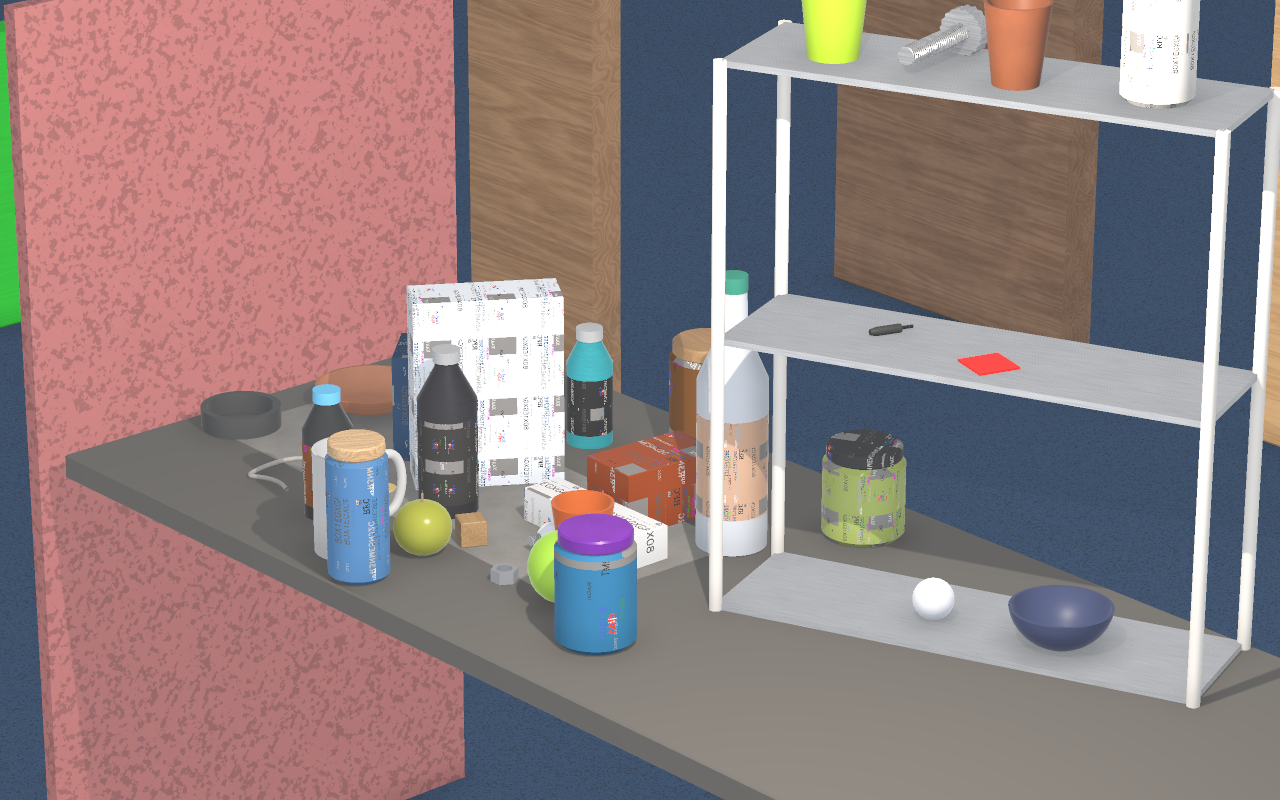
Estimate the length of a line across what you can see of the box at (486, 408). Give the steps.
True size ≈ 22.5 cm
Endpoints: (484, 282), (488, 485)
Size in pixels = √((488 − 484)² + (485 − 282)²) = 203 px
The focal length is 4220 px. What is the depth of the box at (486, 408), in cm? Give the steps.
Distance from the camera = focal length × true size ÷ size in pixels = 4220 × 22.5 ÷ 203 = 467.7 cm
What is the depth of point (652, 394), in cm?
659.4
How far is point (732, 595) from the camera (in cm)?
433.5
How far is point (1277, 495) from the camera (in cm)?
621.1
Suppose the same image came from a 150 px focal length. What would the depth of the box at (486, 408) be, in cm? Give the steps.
Distance from the camera = focal length × true size ÷ size in pixels = 150 × 22.5 ÷ 203 = 16.6 cm
